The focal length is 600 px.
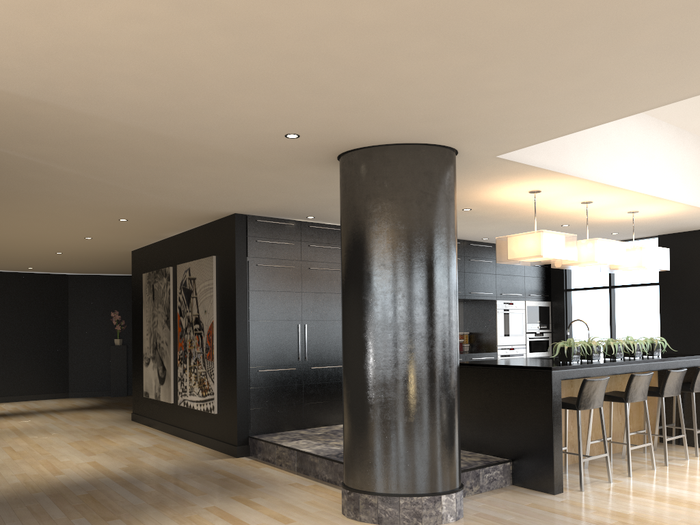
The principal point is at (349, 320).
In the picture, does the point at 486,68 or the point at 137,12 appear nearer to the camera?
the point at 137,12

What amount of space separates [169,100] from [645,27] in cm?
250

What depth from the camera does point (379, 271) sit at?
4.36 m

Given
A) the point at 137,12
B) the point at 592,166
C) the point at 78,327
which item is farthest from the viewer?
the point at 78,327

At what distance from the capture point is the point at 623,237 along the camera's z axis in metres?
9.01

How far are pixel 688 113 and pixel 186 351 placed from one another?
6381mm

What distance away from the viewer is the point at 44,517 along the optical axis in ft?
15.1

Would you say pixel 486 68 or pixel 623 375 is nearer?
pixel 486 68

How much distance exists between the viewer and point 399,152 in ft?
14.3

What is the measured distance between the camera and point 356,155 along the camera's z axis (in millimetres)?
4457

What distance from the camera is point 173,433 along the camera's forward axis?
27.0ft

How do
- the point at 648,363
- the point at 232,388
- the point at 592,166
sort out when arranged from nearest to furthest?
the point at 592,166 < the point at 648,363 < the point at 232,388

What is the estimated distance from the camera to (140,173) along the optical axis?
5049 mm

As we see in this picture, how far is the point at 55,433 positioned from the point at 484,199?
6685 mm

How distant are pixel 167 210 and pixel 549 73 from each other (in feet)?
15.0

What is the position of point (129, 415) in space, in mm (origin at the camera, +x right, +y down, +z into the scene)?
(-3749, 1627, 10263)

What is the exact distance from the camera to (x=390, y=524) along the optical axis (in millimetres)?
4306

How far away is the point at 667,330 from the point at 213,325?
21.0 ft

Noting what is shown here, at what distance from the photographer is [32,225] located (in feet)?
24.2

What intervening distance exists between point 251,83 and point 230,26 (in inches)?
23.9

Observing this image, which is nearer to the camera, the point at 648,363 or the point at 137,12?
the point at 137,12

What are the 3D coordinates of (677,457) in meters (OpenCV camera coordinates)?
(3.48, 1.46, 6.42)

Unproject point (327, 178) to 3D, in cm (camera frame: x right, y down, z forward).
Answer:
(-20, -125, 531)
